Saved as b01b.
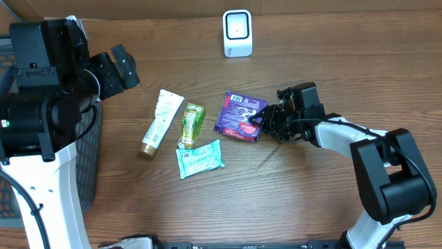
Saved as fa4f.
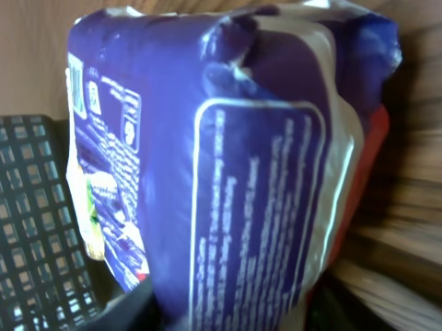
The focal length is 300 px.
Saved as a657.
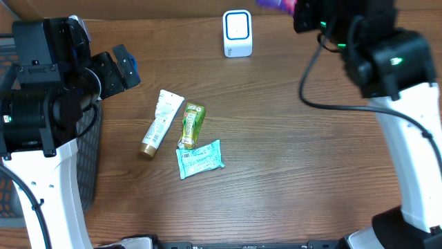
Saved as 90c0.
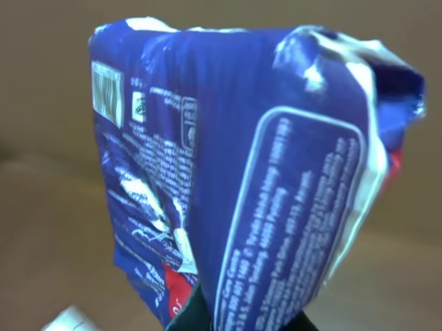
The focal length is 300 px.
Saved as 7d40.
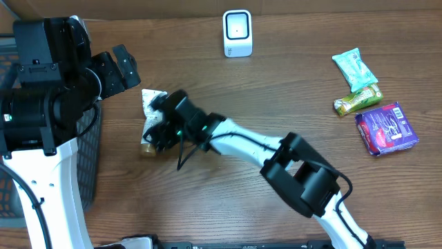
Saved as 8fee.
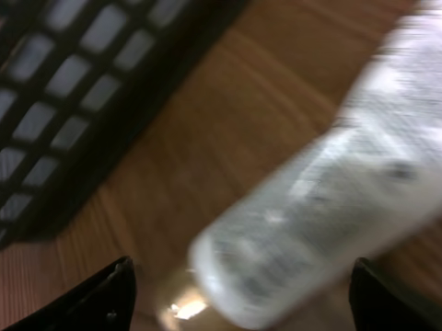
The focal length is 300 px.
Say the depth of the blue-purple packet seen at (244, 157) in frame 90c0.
6.6 centimeters
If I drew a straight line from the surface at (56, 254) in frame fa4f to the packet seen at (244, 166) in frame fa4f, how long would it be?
49.9 centimeters
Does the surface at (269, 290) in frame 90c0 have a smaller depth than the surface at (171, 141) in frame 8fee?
Yes
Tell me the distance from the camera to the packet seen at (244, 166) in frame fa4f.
5.5 centimeters
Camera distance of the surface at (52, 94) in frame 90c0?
55.7 centimeters
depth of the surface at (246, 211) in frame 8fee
12.3 centimeters
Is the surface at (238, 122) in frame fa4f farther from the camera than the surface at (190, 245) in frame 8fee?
No
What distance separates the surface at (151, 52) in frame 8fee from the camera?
20.4 centimeters
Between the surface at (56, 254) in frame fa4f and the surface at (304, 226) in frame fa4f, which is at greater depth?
The surface at (56, 254) in frame fa4f
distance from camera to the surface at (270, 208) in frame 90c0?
6.4 centimeters
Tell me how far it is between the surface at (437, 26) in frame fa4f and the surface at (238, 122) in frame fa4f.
4.9 centimeters
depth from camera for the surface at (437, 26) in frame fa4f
6.0 centimeters
